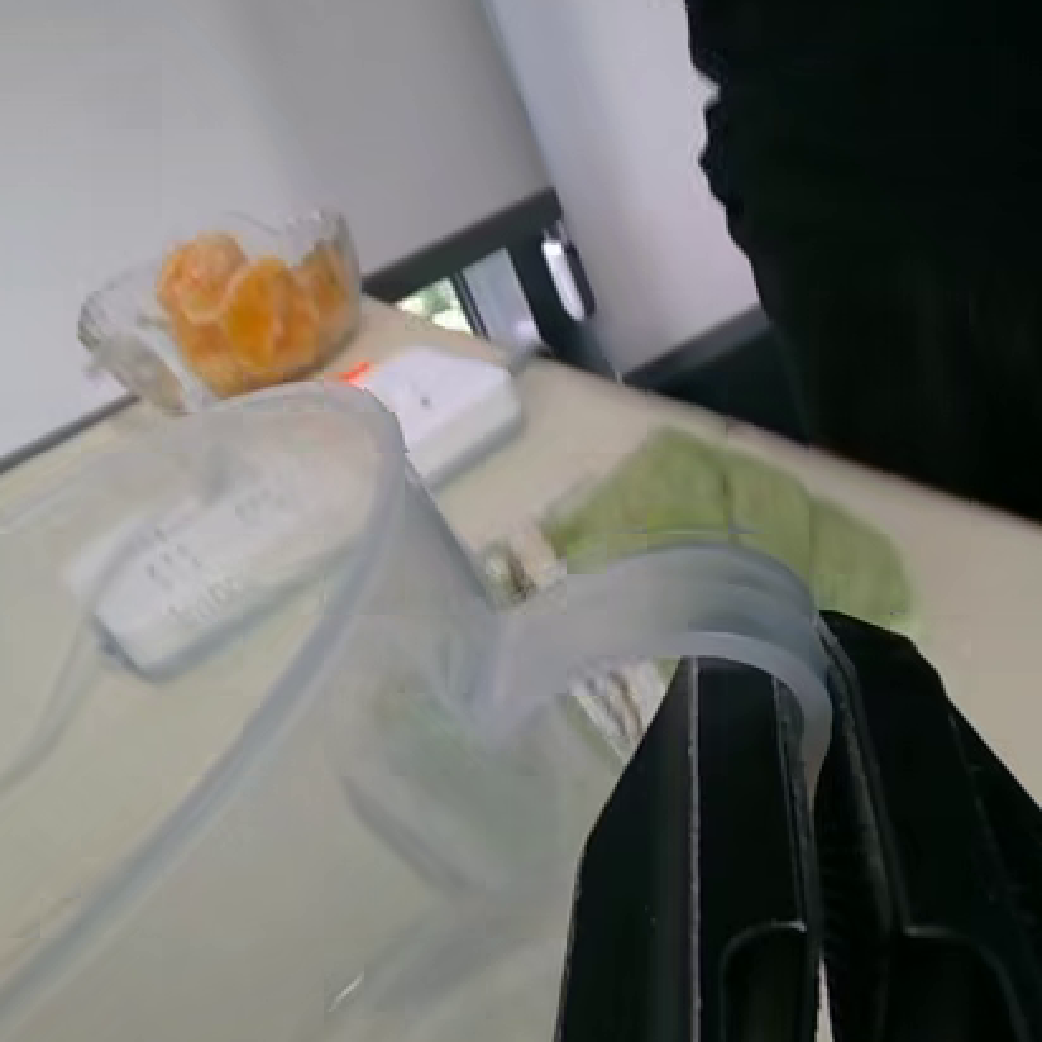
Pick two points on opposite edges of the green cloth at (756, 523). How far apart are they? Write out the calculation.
True size ≈ 10.0 cm
Edge pixels: (592, 492), (893, 549)
Apparent size = √((893 − 592)² + (549 − 492)²) = 306 px
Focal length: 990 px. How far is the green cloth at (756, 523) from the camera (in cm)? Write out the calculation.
Depth = focal length × true size ÷ apparent size = 990 × 10.0 ÷ 306 = 32.4 cm
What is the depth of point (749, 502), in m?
0.314
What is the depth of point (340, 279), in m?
0.596
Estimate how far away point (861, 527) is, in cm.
30.4
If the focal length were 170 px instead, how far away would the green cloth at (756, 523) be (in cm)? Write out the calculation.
Depth = focal length × true size ÷ apparent size = 170 × 10.0 ÷ 306 = 5.6 cm
